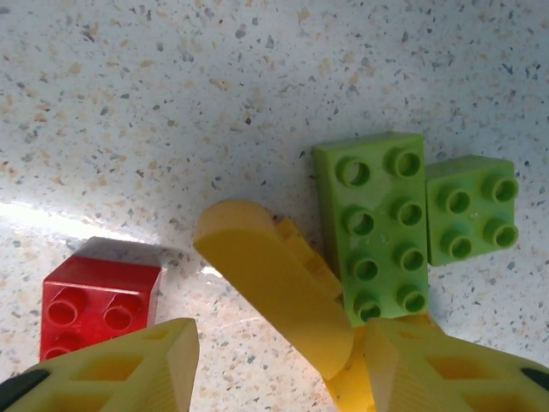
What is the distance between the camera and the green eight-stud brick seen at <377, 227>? 109 mm
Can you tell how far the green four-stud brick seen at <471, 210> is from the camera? 112 mm
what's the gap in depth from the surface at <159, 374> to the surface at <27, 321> 57 mm
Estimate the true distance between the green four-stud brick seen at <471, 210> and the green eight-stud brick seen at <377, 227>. 34 mm
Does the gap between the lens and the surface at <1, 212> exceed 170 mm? No
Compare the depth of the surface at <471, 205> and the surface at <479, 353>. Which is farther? The surface at <471, 205>
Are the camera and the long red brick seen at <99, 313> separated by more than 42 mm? Yes
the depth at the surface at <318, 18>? 108 mm
